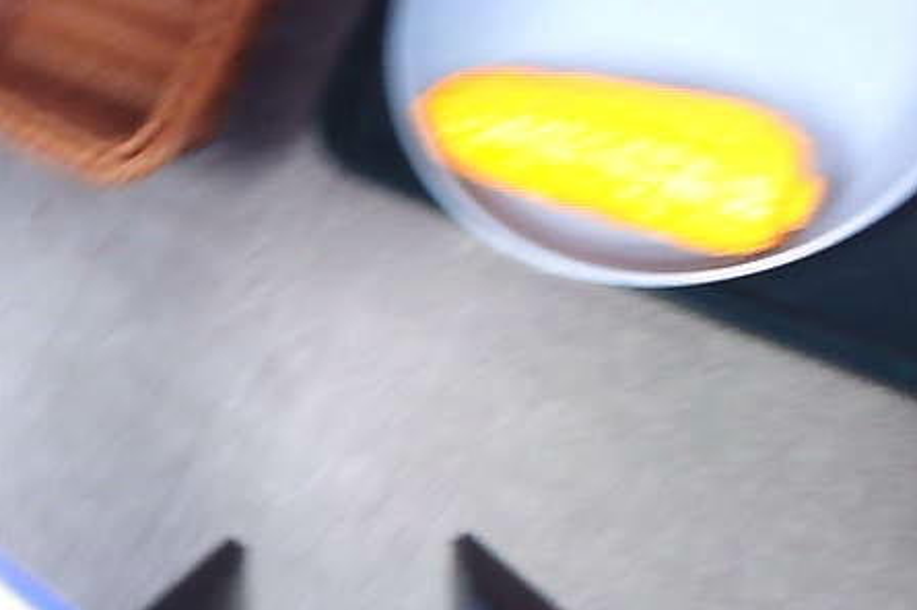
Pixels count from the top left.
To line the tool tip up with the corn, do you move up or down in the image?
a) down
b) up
b
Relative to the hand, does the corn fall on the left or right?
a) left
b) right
b
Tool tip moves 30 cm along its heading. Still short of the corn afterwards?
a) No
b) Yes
a
